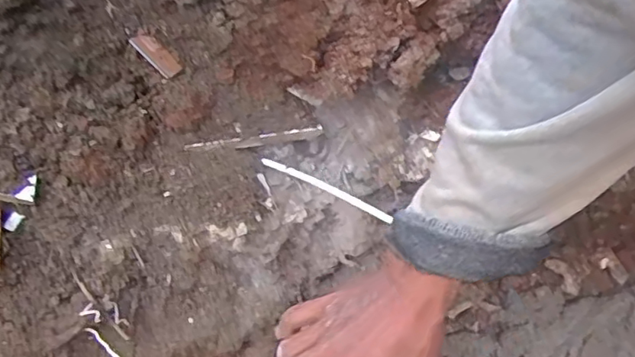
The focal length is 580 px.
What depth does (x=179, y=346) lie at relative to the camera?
45.8cm

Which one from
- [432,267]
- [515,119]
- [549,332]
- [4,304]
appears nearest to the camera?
[515,119]

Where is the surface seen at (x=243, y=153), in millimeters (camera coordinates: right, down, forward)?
(-56, -19, 442)

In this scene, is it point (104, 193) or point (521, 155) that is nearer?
point (521, 155)

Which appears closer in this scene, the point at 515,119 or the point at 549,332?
the point at 515,119

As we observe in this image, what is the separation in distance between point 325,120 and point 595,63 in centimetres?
22.8

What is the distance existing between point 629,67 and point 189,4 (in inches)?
11.13

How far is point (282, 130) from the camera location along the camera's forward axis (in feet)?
1.472

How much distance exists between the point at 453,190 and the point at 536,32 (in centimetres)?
10.6

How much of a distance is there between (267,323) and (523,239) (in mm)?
229

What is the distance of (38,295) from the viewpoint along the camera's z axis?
42.1 cm

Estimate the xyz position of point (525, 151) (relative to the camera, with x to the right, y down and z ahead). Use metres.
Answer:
(0.116, -0.015, 0.326)

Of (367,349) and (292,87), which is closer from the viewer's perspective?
(367,349)

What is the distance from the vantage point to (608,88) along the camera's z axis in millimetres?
303

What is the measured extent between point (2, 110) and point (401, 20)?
0.936ft

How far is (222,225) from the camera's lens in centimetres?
43.2

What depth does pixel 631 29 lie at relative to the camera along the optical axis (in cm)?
29.1

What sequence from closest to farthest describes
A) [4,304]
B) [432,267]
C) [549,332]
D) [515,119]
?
[515,119], [432,267], [4,304], [549,332]

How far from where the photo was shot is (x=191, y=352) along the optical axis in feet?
1.536

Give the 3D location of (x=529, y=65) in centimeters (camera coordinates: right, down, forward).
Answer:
(11.4, -6.1, 31.4)

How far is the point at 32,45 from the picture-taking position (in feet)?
1.322

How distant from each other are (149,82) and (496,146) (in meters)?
0.239

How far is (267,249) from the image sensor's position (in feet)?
1.551
